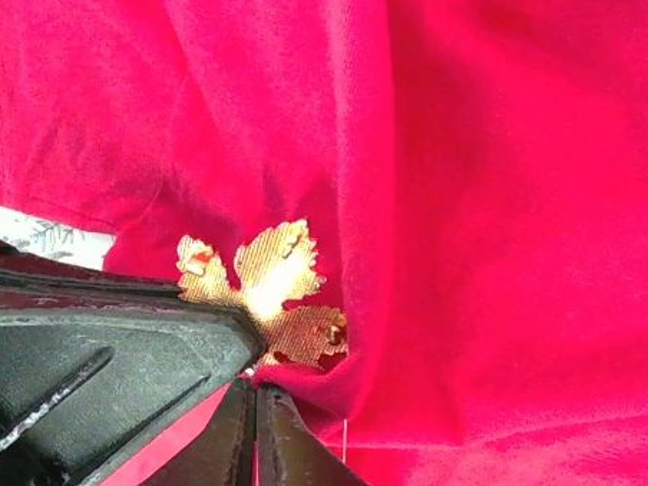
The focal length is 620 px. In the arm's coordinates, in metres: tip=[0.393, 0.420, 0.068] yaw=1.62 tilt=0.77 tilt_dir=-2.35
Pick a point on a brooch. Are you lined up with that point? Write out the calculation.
Brooch: at (264, 280)
Going straight down, the gripper lands at: (350, 324)
Error right in the picture ≈ -0.003 m
Error up in the picture ≈ 0.024 m
Picture right, in the arm's axes = (cos(yaw), sin(yaw)) = (cos(1.62), sin(1.62)) = (-0.049, 0.999)
Picture up, in the arm's axes = (-sin(yaw), cos(yaw)) = (-0.999, -0.049)
Move = error right × picture right + error up × picture up = -0.003 × (-0.049, 0.999) + 0.024 × (-0.999, -0.049) = (-0.024, -0.004) m
New position = tip + move = (0.393, 0.420) + (-0.024, -0.004) = (0.369, 0.416) m
Distance to move = √((-0.024)² + (-0.004)²) = 0.024 m
Lined up (within 0.02 m)? 0.024 ≥ 0.02, so no
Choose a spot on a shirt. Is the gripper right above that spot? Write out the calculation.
Shirt: at (565, 247)
Going straight down, the gripper lands at: (350, 324)
Error right in the picture ≈ 0.057 m
Error up in the picture ≈ 0.030 m
Picture right, in the arm's axes = (cos(yaw), sin(yaw)) = (cos(1.62), sin(1.62)) = (-0.049, 0.999)
Picture up, in the arm's axes = (-sin(yaw), cos(yaw)) = (-0.999, -0.049)
Move = error right × picture right + error up × picture up = 0.057 × (-0.049, 0.999) + 0.030 × (-0.999, -0.049) = (-0.033, 0.055) m
New position = tip + move = (0.393, 0.420) + (-0.033, 0.055) = (0.360, 0.475) m
Distance to move = √((-0.033)² + 0.055²) = 0.064 m
Lined up (within 0.02 m)? 0.064 ≥ 0.02, so no
